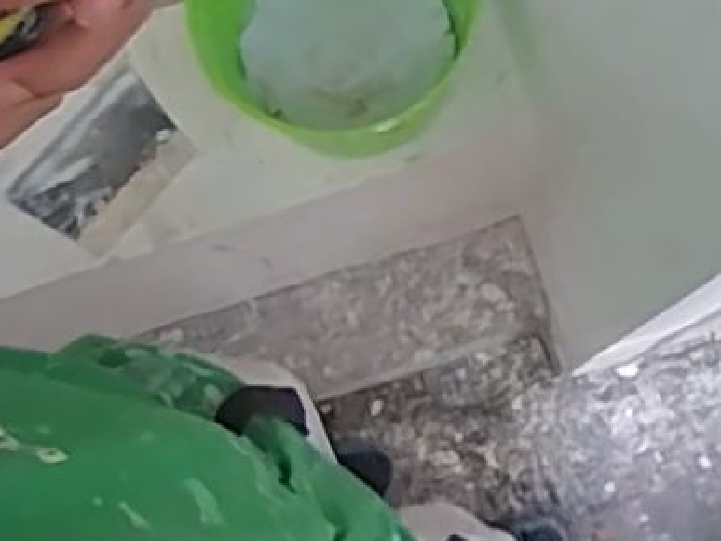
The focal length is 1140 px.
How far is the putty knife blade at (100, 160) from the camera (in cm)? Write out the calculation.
Edges: (143, 81), (24, 213)
True size: about 14.9 cm
Size in pixels = sqrt((143 - 24)^2 + (213 - 81)^2) = 178 px
Distance from the camera = focal length * true size / size in pixels = 1140 * 14.9 / 178 = 95.4 cm
